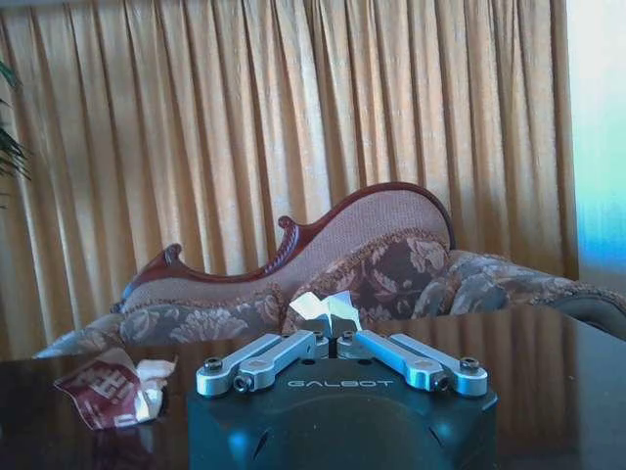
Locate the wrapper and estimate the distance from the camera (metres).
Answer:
(112, 389), 0.432 metres

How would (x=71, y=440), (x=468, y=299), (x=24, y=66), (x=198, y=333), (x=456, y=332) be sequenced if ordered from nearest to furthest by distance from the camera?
(x=71, y=440)
(x=456, y=332)
(x=468, y=299)
(x=198, y=333)
(x=24, y=66)

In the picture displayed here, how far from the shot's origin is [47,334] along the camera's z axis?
2.422 m

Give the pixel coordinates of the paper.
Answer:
[328,311]

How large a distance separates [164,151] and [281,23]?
1.047 metres

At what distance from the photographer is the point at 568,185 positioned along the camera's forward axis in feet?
7.816

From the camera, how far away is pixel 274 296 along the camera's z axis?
1.693 meters

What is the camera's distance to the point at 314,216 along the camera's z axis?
92.57 inches

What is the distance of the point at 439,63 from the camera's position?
235.2 centimetres

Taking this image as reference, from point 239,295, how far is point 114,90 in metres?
1.541

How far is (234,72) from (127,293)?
4.652 ft

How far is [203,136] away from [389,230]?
1.309 meters

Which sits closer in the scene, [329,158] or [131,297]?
[131,297]

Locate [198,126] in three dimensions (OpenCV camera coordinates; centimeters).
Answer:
(-67.9, -67.9, 234.4)

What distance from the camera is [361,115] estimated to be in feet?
7.822

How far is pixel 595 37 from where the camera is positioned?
1.772 metres

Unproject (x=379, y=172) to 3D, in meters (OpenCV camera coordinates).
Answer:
(0.442, -0.408, 2.418)

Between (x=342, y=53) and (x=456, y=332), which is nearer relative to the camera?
(x=456, y=332)

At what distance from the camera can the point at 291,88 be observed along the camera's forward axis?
2319 mm
